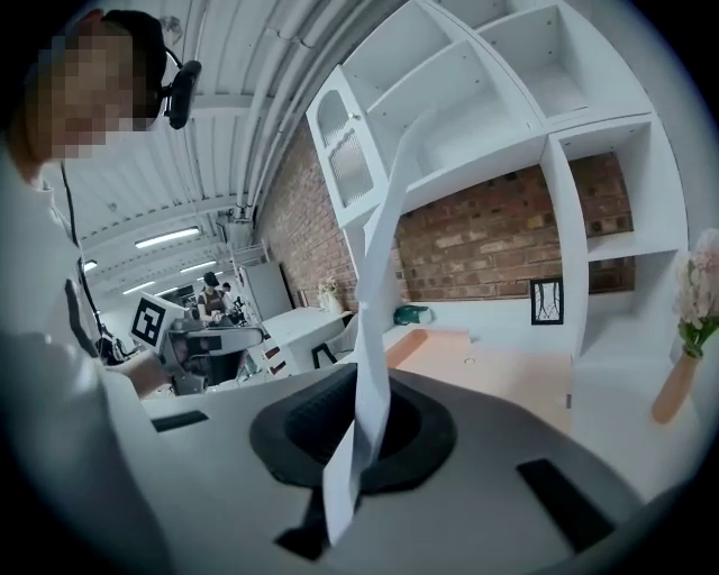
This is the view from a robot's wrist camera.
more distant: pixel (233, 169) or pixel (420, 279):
pixel (233, 169)
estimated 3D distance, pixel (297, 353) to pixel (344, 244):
84.1cm
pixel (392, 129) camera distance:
50.9cm
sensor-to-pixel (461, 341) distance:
49.9cm
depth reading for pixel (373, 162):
46.4cm
